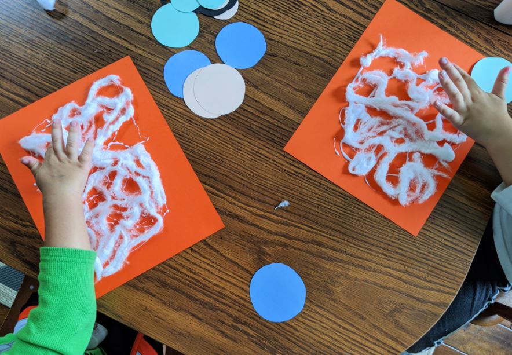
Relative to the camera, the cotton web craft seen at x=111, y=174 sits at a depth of 0.67 metres.
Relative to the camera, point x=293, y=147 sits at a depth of 0.67 metres.
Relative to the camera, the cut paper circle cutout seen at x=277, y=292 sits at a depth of 0.64 metres.
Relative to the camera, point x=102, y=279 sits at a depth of 0.64 metres.
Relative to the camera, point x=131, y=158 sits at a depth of 0.67 metres.
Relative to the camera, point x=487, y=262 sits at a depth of 0.79 metres.
